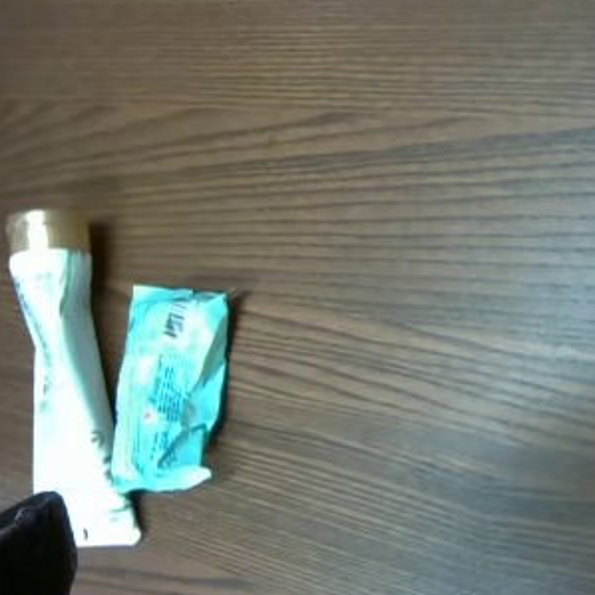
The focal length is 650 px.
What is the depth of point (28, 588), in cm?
8.4
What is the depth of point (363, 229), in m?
0.380
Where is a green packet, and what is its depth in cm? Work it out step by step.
Position in the image: (178, 317)
Edge pixels: (159, 490), (181, 288)
Size in the image = sqrt((181 - 159)^2 + (490 - 288)^2) = 203 px
Real size: about 11.8 cm
Distance from the camera = focal length * real size / size in the image = 650 * 11.8 / 203 = 37.8 cm
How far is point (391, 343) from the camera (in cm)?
36.7
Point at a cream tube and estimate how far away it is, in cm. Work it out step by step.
Position in the image: (50, 259)
Edge pixels: (35, 211), (93, 545)
Size in the image = sqrt((93 - 35)^2 + (545 - 211)^2) = 339 px
Real size: about 20.5 cm
Distance from the camera = focal length * real size / size in the image = 650 * 20.5 / 339 = 39.3 cm
